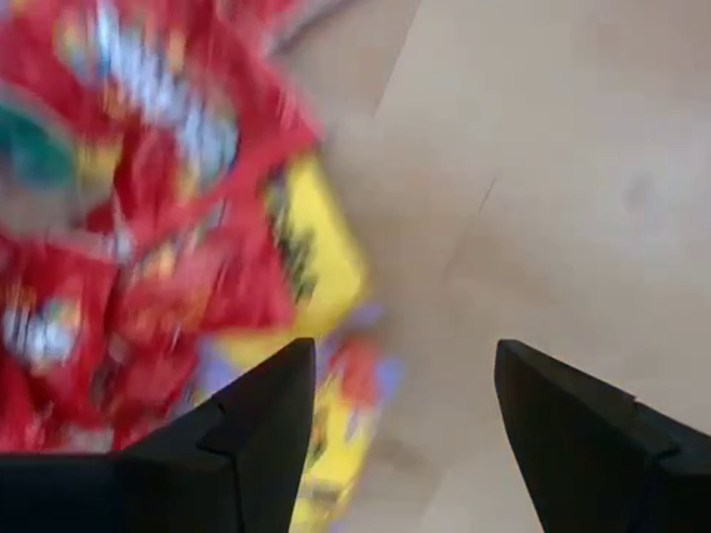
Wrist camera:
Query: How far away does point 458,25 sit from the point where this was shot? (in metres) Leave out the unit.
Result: 0.155
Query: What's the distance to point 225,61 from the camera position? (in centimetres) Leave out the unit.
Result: 14.6
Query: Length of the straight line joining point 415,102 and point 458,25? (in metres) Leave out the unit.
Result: 0.027
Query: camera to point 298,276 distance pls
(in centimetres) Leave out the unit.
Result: 15.7
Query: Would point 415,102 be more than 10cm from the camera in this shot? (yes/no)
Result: Yes.
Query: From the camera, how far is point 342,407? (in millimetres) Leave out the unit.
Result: 169
